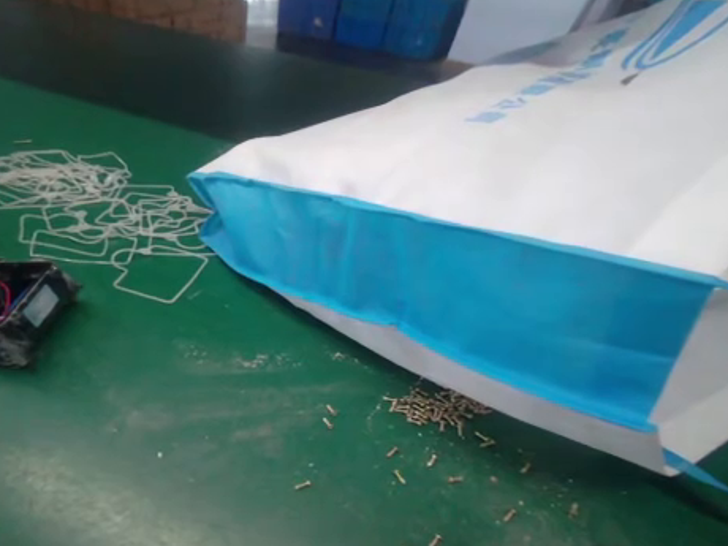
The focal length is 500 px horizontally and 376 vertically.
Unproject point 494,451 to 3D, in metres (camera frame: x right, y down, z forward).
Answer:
(0.082, 0.153, 0.327)

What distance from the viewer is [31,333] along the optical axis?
29.6 cm

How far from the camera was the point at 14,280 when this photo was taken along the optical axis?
0.334 m

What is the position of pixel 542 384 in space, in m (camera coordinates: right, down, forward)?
(0.082, 0.071, 0.248)

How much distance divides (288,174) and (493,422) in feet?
0.870

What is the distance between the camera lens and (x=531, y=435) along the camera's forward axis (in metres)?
0.346

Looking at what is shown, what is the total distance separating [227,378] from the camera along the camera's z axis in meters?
0.331

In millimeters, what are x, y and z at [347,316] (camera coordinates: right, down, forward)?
(-13, 41, 348)

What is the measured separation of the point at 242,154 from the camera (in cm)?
41.9

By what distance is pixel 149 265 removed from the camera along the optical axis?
42.2 centimetres

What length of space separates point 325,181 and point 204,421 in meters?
0.217

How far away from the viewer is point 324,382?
0.346 metres

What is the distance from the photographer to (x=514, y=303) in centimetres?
24.5

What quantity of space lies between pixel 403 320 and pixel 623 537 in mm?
202

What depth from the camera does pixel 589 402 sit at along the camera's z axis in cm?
23.6
